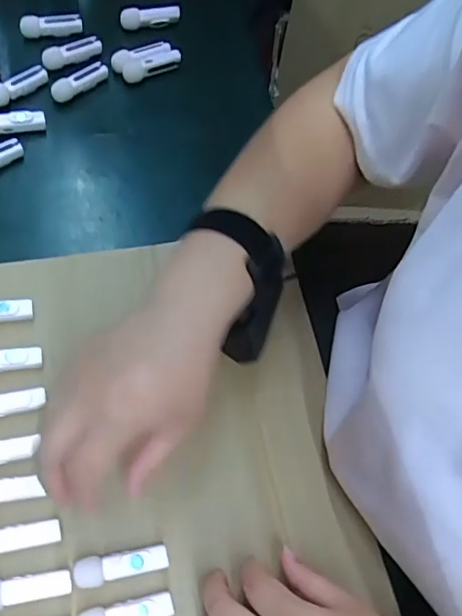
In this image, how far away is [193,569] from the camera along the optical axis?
13.34 inches

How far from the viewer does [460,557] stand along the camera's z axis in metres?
0.264

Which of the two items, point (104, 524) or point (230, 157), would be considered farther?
point (230, 157)

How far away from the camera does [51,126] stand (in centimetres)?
47.8

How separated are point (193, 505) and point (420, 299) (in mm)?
210

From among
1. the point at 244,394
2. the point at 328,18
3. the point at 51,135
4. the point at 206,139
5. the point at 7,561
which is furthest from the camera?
the point at 328,18

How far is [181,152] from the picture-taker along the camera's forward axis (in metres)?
0.517

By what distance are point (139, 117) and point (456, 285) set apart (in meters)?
0.371

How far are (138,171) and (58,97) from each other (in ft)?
0.381

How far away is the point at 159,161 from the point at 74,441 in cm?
33.4

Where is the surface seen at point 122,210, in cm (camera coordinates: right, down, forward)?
(-10.6, -9.2, 46.5)

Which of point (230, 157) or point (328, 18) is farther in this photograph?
point (328, 18)

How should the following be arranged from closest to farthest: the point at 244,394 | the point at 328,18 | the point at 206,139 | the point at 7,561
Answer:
the point at 7,561, the point at 244,394, the point at 206,139, the point at 328,18

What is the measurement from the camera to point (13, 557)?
1.010 ft

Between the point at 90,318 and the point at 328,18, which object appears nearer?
the point at 90,318

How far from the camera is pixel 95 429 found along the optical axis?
251 mm

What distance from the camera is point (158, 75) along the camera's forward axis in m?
0.537

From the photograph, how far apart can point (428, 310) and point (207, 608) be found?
220mm

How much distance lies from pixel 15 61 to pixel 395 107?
420mm

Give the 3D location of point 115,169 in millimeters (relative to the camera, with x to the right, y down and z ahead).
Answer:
(-117, -136, 486)

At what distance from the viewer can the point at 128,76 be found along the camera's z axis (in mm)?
523

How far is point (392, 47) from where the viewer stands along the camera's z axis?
1.045 ft

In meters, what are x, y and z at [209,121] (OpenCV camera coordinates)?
(-0.028, -0.197, 0.546)
